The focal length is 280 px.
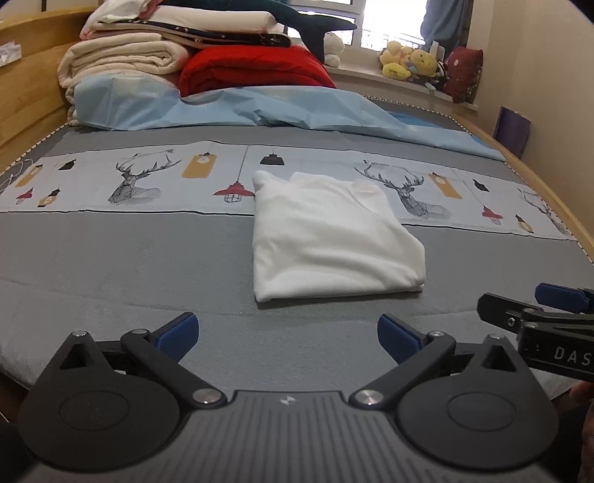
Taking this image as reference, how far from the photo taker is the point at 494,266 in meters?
0.432

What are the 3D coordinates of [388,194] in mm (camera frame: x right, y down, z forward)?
(217, -122, 575)

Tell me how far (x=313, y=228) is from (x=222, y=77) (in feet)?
2.544

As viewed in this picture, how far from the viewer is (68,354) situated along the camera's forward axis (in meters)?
0.066

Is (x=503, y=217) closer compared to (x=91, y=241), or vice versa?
(x=91, y=241)

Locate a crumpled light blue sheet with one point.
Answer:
[260, 107]

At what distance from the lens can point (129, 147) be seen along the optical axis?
2.304 feet

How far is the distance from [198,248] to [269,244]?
12.3 centimetres

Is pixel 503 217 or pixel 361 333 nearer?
pixel 361 333

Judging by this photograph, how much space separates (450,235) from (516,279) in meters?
0.174

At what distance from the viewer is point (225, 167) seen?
0.614m

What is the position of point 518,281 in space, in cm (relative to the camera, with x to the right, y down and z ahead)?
(45.4, 6.3, 40.5)

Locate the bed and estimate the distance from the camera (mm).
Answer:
(111, 260), 376 mm

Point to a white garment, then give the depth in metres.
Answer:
[330, 237], 0.379 metres

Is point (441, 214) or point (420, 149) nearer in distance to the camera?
point (441, 214)

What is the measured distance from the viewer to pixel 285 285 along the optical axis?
0.343m

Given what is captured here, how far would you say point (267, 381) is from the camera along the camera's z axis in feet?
0.891

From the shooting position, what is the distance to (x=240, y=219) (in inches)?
18.56

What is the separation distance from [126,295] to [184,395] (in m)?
0.340

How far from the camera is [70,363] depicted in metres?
0.065

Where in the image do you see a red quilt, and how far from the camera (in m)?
[252,67], 0.799 m
